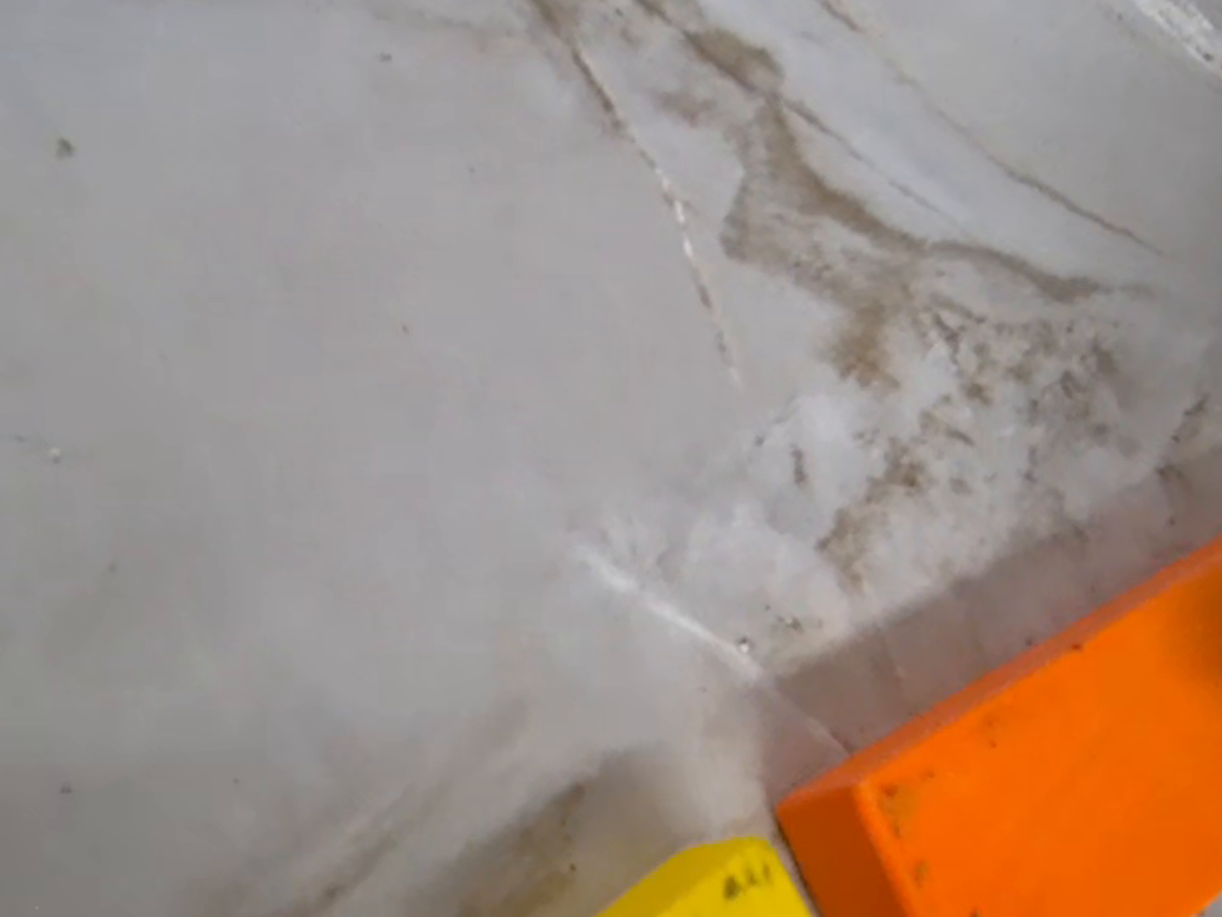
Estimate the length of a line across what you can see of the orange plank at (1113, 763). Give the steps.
Actual size ~ 3.0 cm
Edges: (1042, 645), (1200, 909)
Size in pixels = sqrt((1200 - 1042)**2 + (909 - 645)**2) = 308 px
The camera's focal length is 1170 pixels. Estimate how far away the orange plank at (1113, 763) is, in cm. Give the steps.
Distance = focal length * actual size / size in pixels = 1170 * 3.0 / 308 = 11.4 cm
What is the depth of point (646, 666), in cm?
11.9
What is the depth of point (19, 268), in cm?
10.6
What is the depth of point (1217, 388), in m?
0.164
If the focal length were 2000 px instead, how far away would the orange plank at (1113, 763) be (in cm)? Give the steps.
Distance = focal length * actual size / size in pixels = 2000 * 3.0 / 308 = 19.5 cm
